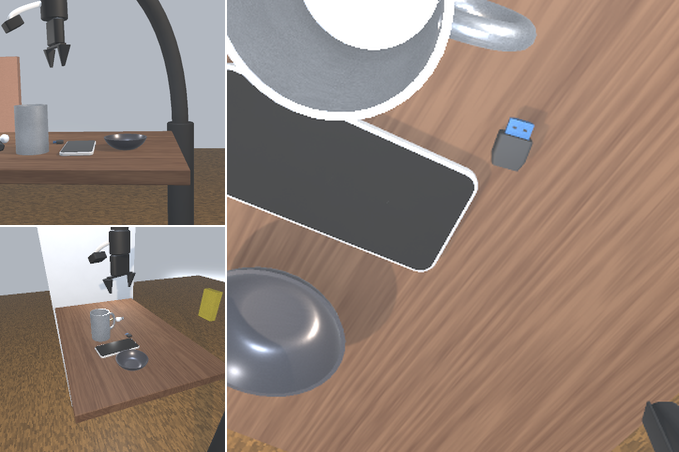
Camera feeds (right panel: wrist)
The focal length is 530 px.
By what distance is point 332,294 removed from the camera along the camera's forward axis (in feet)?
1.17

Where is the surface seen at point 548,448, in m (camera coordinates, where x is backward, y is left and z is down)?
(-0.438, -0.078, 0.182)

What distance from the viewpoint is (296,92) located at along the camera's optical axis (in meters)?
0.19

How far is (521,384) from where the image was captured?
402 millimetres

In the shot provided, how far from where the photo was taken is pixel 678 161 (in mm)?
316

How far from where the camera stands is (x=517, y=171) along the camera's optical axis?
1.040 feet

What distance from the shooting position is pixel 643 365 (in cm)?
39.5

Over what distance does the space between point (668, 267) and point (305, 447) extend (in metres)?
0.31

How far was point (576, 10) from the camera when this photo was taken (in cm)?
27.4

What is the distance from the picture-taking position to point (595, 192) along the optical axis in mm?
325

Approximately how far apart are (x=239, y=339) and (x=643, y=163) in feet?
0.95

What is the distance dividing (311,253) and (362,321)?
0.06 m

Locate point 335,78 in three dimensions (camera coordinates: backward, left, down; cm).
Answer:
(-21.9, 4.9, -6.1)

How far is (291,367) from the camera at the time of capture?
14.61 inches

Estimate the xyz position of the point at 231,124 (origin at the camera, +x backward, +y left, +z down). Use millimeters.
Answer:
(-290, 122, -56)

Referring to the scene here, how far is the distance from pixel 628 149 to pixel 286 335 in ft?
0.84
